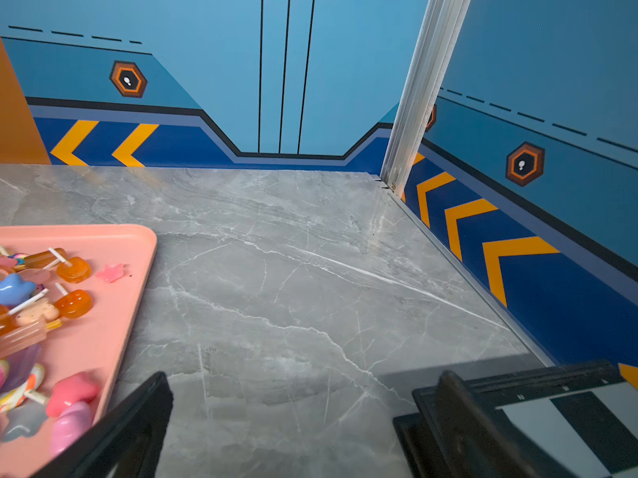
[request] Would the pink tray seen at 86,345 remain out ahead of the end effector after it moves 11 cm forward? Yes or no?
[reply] no
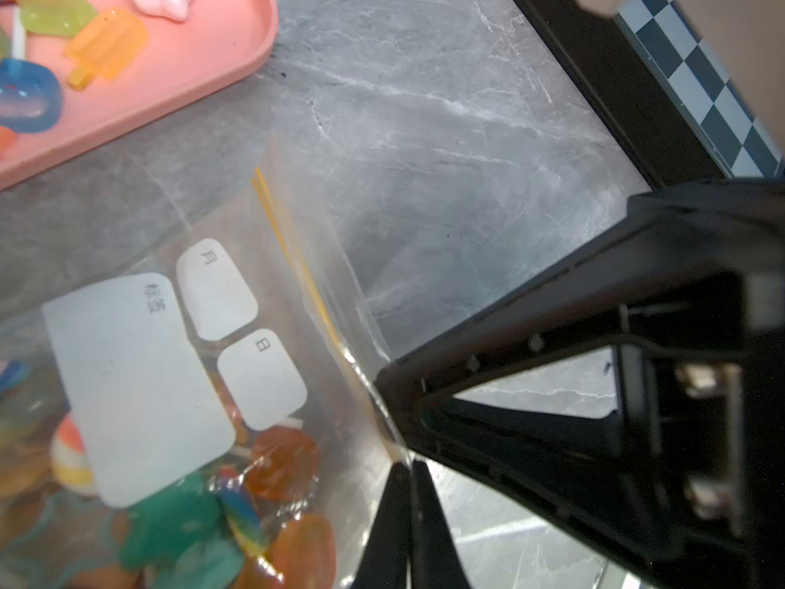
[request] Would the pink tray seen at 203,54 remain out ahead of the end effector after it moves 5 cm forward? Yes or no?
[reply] yes
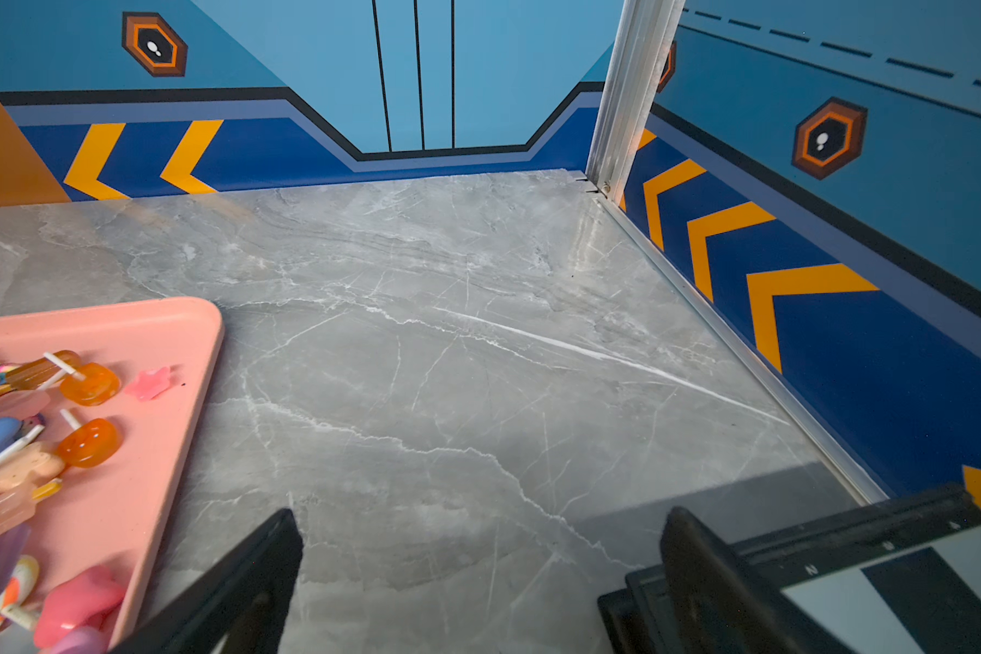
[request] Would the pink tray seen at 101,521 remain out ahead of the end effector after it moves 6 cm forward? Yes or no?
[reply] no
